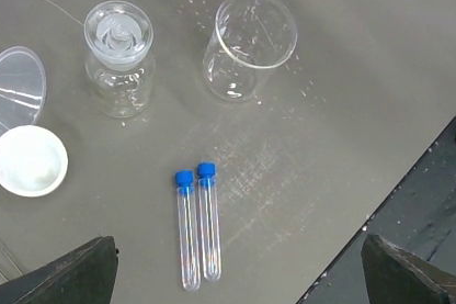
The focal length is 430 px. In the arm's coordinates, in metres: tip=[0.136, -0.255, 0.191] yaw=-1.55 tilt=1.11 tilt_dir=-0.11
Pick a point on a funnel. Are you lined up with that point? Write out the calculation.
Funnel: at (3, 87)
Spot straight below the gripper: (179, 269)
Offset right in the image ≈ -0.124 m
Offset up in the image ≈ 0.115 m
Image right, in the arm's axes = (cos(yaw), sin(yaw)) = (cos(-1.55), sin(-1.55)) = (0.021, -1.000)
Image up, in the arm's axes = (-sin(yaw), cos(yaw)) = (1.000, 0.021)
Move = offset right × image right + offset up × image up = -0.124 × (0.021, -1.000) + 0.115 × (1.000, 0.021) = (0.112, 0.126) m
New position = tip + move = (0.136, -0.255) + (0.112, 0.126) = (0.248, -0.129) m
Length of the move = √(0.112² + 0.126²) = 0.169 m
Lined up (within 0.02 m)? 0.169 ≥ 0.02, so no
